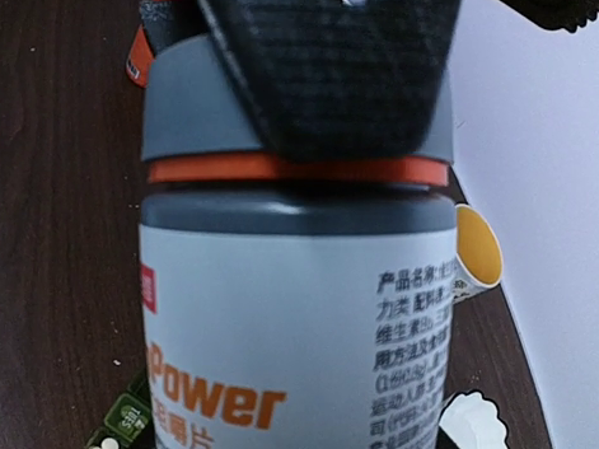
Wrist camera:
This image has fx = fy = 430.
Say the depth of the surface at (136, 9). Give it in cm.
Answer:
Its depth is about 44.7cm.
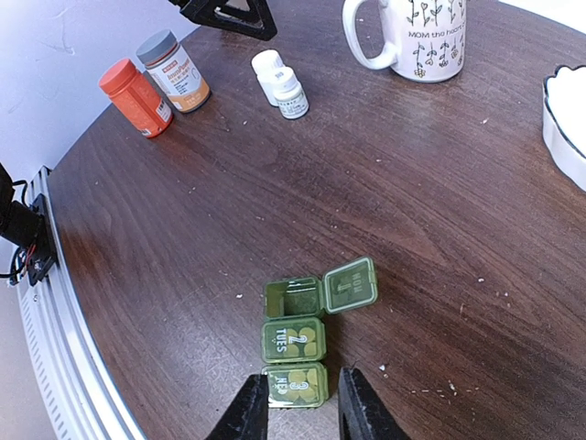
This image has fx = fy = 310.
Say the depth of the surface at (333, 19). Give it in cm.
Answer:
Its depth is about 40.2cm.
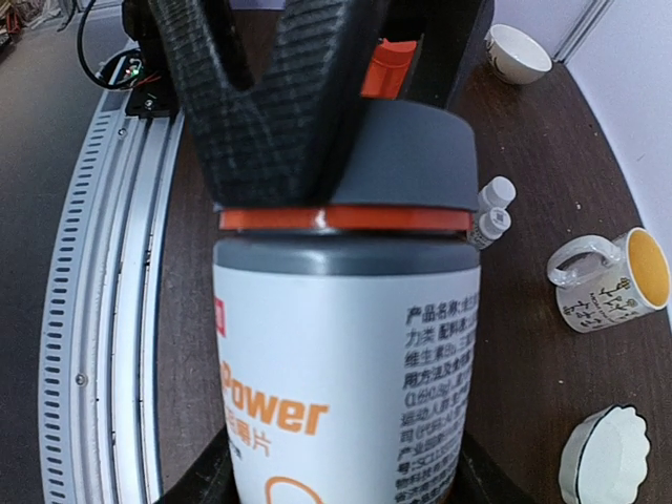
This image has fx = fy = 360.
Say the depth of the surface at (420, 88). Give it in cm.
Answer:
Its depth is about 9.0cm.
